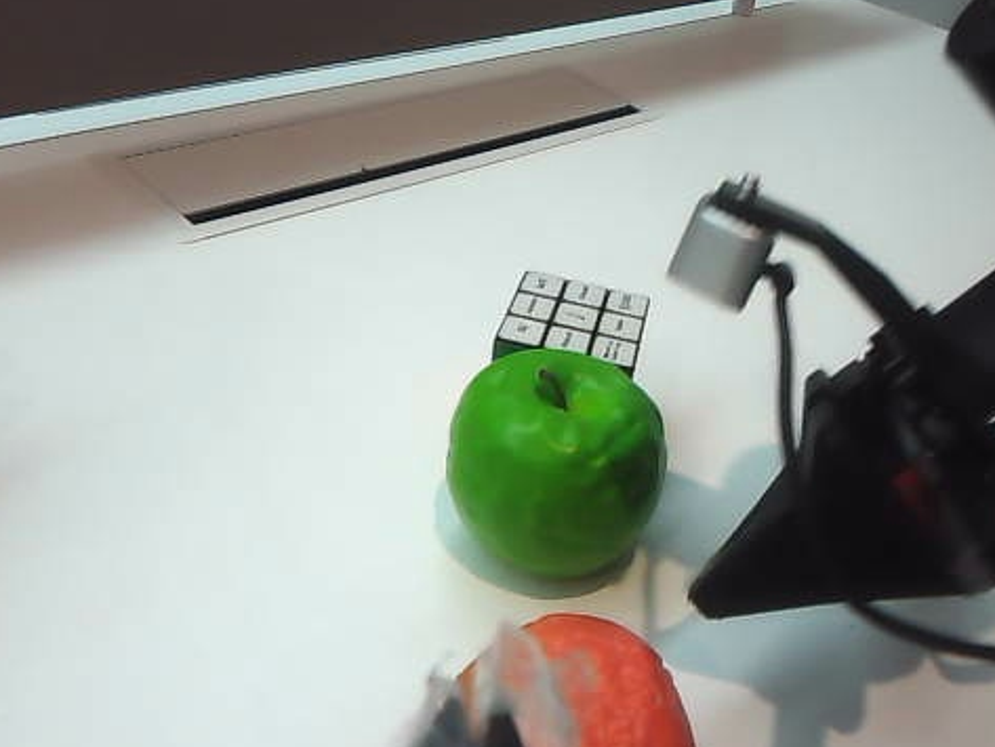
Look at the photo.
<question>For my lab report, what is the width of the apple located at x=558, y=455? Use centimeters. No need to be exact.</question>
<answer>~8 centimeters</answer>
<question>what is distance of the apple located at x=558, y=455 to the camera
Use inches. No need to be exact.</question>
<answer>~12 inches</answer>
